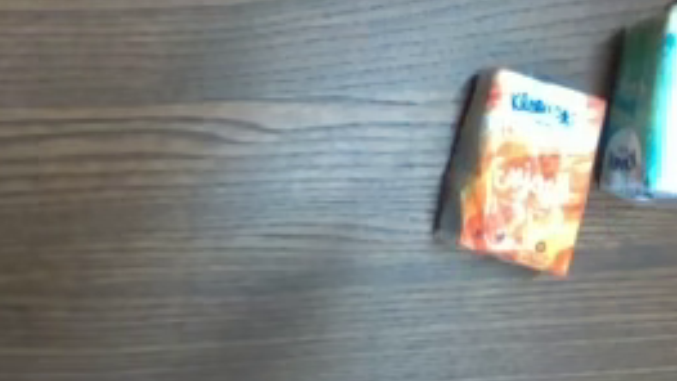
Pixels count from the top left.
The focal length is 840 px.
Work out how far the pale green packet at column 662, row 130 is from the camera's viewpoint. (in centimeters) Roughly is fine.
Approximately 32 centimeters.
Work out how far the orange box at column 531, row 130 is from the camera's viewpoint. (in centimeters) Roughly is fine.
Approximately 34 centimeters.
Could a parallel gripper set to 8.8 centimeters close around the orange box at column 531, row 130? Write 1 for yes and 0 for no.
1
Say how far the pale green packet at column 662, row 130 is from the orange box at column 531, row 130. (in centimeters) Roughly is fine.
Just about 5 centimeters.
